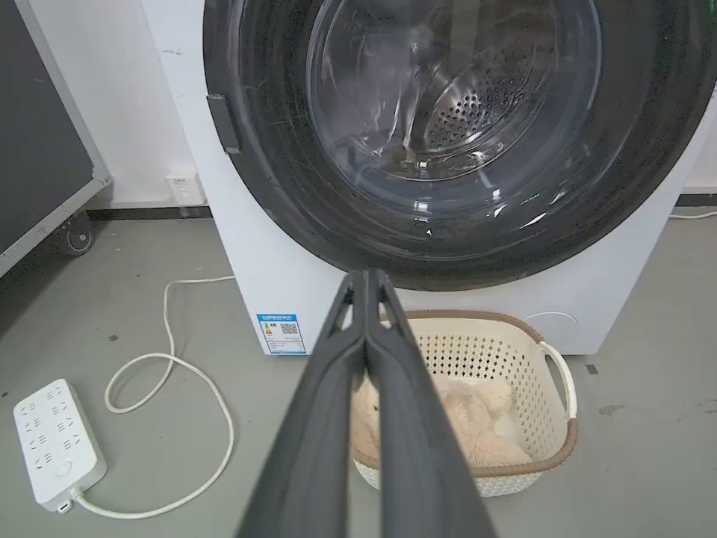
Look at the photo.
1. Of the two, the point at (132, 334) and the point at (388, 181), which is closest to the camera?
point at (388, 181)
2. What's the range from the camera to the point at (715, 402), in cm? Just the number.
56.6
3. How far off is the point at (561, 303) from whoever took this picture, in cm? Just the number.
55.2
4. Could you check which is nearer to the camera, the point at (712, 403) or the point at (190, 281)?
point at (712, 403)
